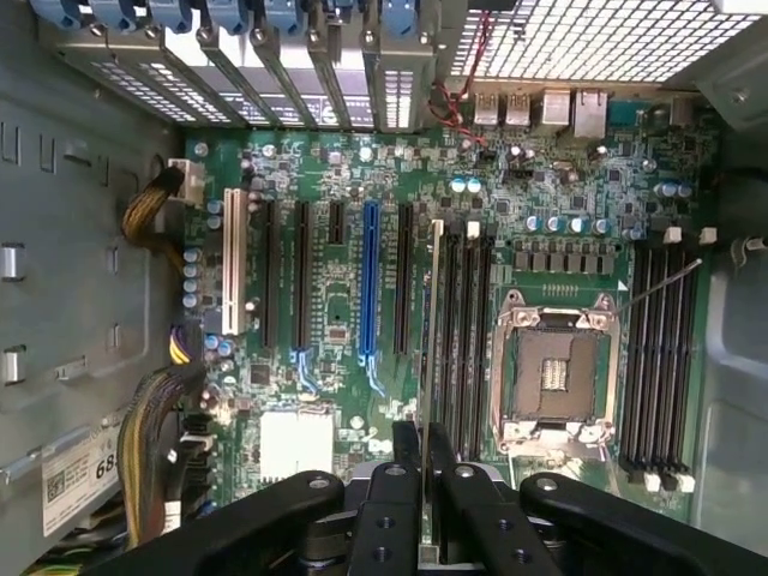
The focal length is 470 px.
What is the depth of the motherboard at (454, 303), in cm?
28.5
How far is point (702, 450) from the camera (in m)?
0.286
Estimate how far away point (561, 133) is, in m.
0.270
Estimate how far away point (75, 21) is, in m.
0.167
